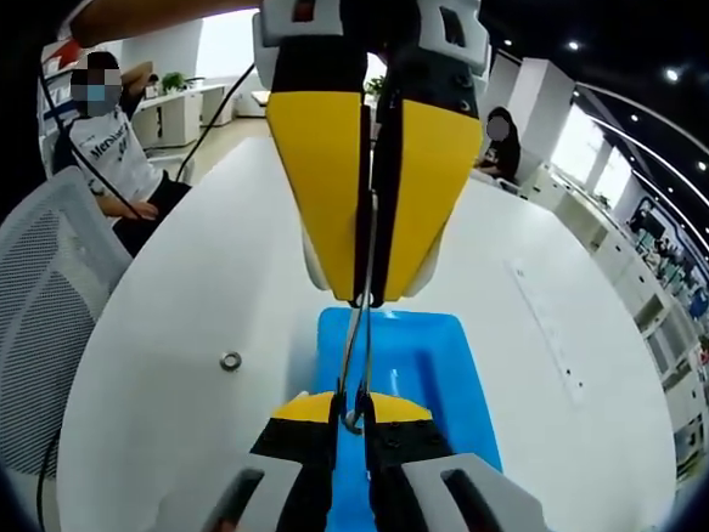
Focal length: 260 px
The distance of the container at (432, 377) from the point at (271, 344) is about 151 mm.
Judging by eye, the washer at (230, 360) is 192 mm from the camera.
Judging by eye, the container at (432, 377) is 216 mm from the camera.
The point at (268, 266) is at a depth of 285 mm.
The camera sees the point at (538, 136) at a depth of 2881 mm.
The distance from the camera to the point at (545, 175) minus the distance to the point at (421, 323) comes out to 2268 mm.
